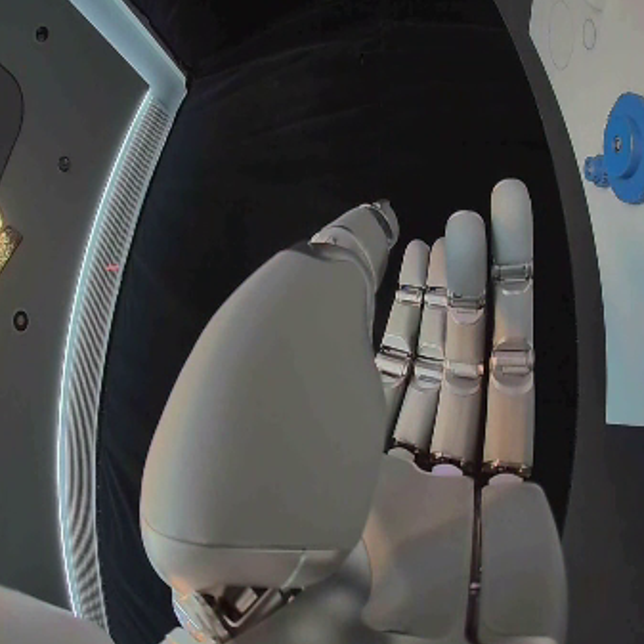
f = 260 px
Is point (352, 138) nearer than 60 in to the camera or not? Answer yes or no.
Yes
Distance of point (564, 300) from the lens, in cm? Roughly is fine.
About 46 cm
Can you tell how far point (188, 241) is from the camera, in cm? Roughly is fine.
About 102 cm
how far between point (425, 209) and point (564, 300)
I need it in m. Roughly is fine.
About 0.42 m
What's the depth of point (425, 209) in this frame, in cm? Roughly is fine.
About 66 cm
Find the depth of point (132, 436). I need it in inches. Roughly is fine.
About 40 in
